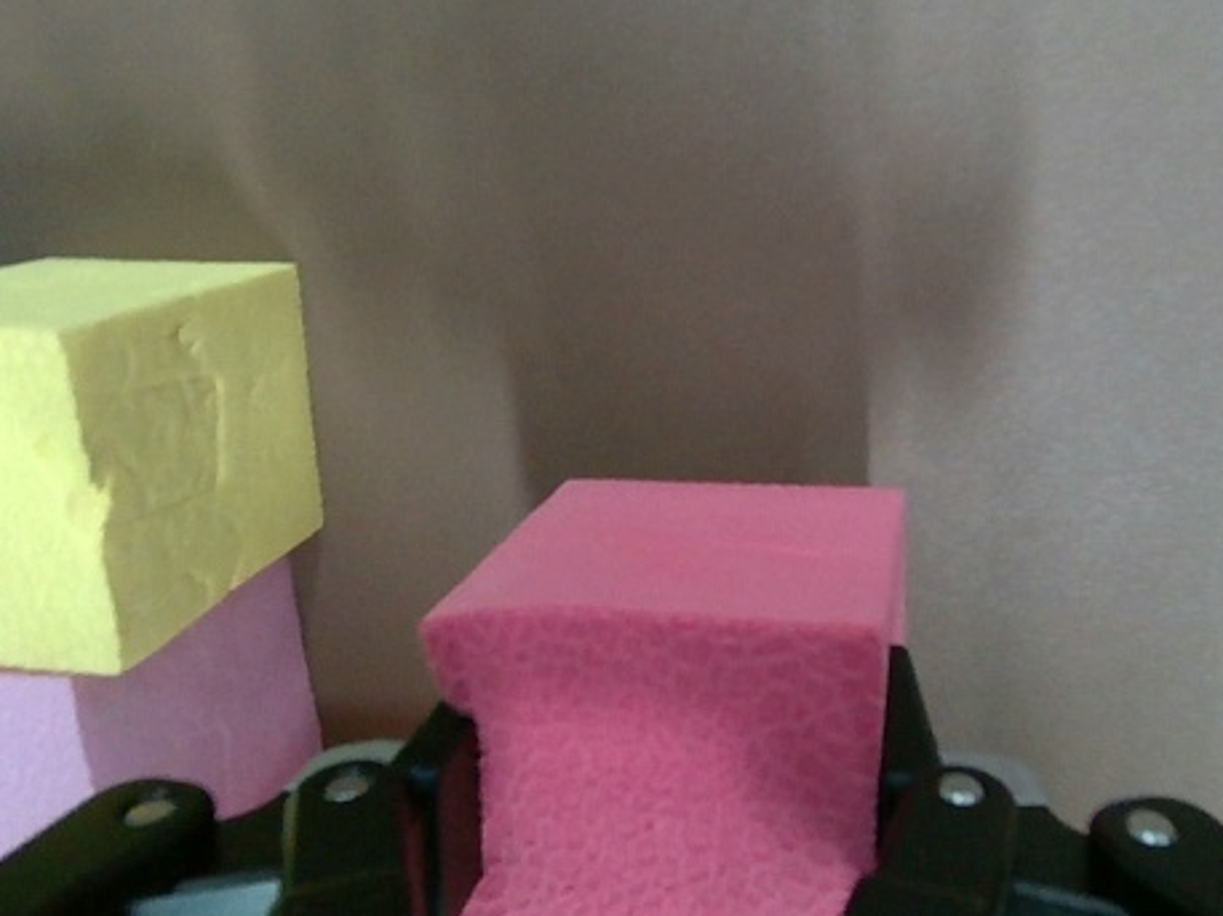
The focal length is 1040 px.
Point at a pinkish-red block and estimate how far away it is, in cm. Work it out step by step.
Pixel: (663, 655)
Opposite edges: (479, 725), (879, 725)
Span in pixels = 879 − 479 = 400 px
True span ≈ 5.1 cm
Depth = focal length × true span ÷ span in pixels = 1040 × 5.1 ÷ 400 = 13.3 cm
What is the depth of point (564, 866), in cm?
13.4
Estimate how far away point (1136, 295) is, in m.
0.191
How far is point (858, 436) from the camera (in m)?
0.205
